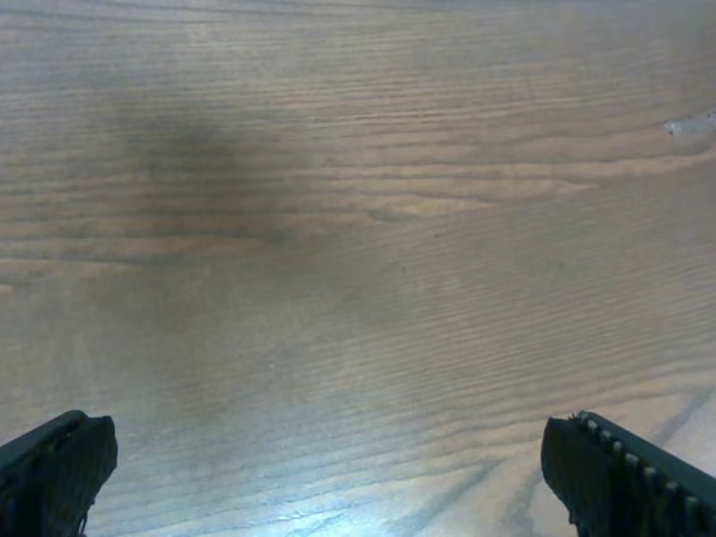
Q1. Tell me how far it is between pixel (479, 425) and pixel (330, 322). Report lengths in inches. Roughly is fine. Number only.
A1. 5

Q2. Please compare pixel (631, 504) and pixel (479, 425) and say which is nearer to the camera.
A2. pixel (631, 504)

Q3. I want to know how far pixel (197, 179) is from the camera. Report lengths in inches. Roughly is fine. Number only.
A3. 13

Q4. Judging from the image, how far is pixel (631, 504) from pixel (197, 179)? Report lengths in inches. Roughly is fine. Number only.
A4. 13

